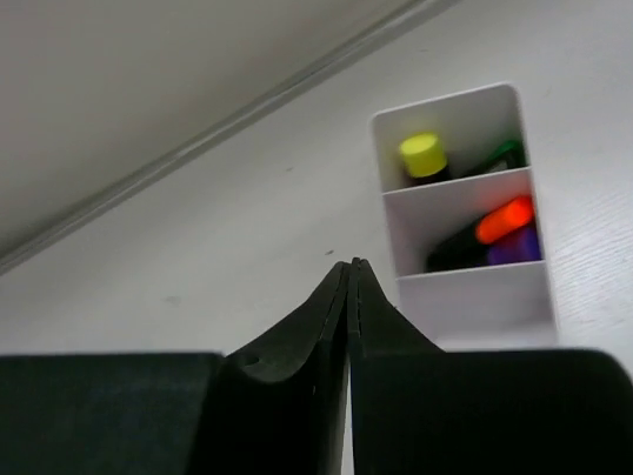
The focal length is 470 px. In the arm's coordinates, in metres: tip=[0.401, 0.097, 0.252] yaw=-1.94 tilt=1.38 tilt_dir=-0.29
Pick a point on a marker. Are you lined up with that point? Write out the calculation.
Marker: pixel (422, 154)
Where the gripper would land if lowered vertically: (481, 373)
Error right in the picture ≈ -0.006 m
Error up in the picture ≈ 0.125 m
Picture right, in the arm's axes = (cos(yaw), sin(yaw)) = (cos(-1.94), sin(-1.94)) = (-0.361, -0.933)
Picture up, in the arm's axes = (-sin(yaw), cos(yaw)) = (0.933, -0.361)
Move = error right * picture right + error up * picture up = -0.006 * (-0.361, -0.933) + 0.125 * (0.933, -0.361) = (0.119, -0.040) m
Goal = tip + move = (0.401, 0.097) + (0.119, -0.040) = (0.520, 0.057) m
Distance to move = sqrt(0.119^2 + (-0.040)^2) = 0.126 m
Lined up (within 0.02 m)? 0.126 >= 0.02, so no
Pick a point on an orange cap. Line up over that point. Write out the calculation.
Orange cap: pixel (514, 213)
Where the gripper would land if lowered vertically: (481, 373)
Error right in the picture ≈ 0.046 m
Error up in the picture ≈ 0.081 m
Picture right, in the arm's axes = (cos(yaw), sin(yaw)) = (cos(-1.94), sin(-1.94)) = (-0.361, -0.933)
Picture up, in the arm's axes = (-sin(yaw), cos(yaw)) = (0.933, -0.361)
Move = error right * picture right + error up * picture up = 0.046 * (-0.361, -0.933) + 0.081 * (0.933, -0.361) = (0.059, -0.072) m
Goal = tip + move = (0.401, 0.097) + (0.059, -0.072) = (0.460, 0.025) m
Distance to move = sqrt(0.059^2 + (-0.072)^2) = 0.093 m
Lined up already (within 0.02 m)? 0.093 >= 0.02, so no
